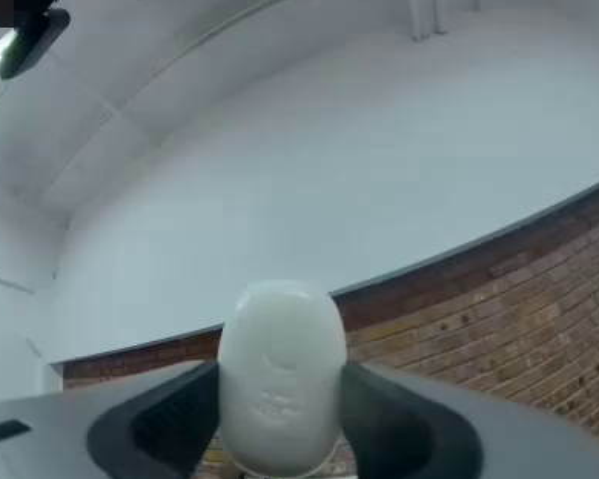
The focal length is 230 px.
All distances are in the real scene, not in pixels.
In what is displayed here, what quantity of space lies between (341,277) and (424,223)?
0.348 meters

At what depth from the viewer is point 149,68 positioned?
118.8 cm

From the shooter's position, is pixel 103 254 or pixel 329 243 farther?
pixel 103 254

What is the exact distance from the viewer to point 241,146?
48.71 inches

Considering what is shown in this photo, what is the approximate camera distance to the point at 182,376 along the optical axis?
65mm

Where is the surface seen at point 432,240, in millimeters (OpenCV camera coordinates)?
(449, -1, 731)

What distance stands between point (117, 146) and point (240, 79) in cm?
112.4

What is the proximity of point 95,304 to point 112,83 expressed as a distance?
4.978ft

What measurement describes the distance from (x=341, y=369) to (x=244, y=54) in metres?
1.822

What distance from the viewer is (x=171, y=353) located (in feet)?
3.414

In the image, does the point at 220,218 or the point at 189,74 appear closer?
the point at 220,218

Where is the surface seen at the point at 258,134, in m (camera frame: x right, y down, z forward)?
(-0.223, -0.589, 1.233)

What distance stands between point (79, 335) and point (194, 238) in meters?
1.237

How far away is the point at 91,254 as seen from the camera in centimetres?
143.2

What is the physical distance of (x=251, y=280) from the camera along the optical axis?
35.24 inches

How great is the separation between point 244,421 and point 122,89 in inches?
79.18

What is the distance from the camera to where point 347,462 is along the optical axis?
62.4cm

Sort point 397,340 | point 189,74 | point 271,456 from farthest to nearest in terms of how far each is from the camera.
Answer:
point 189,74, point 397,340, point 271,456

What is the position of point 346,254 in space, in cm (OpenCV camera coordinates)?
(16.6, 5.1, 81.4)

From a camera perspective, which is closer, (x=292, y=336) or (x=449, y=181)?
(x=292, y=336)

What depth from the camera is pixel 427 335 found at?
2.399 ft

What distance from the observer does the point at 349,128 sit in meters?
1.049

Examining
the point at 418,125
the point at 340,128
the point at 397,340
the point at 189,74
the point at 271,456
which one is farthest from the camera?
the point at 189,74
